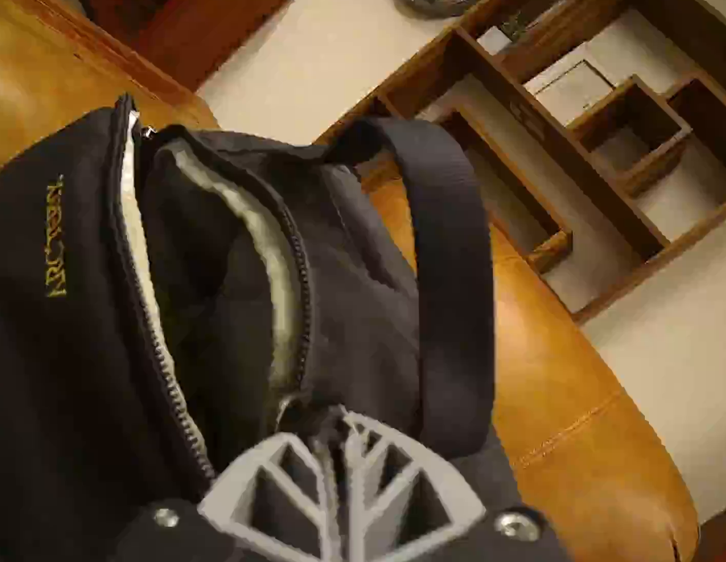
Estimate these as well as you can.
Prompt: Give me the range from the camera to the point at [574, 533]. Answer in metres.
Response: That's 0.66 m.

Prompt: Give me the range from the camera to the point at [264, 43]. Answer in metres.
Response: That's 2.53 m.

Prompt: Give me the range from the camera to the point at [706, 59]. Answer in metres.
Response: That's 1.61 m.

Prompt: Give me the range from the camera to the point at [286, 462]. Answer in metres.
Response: That's 0.10 m.

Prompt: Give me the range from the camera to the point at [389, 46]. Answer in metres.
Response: That's 2.21 m.

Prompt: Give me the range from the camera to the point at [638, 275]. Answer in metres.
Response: That's 1.44 m.

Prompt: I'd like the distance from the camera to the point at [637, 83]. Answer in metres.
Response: About 1.50 m from the camera.

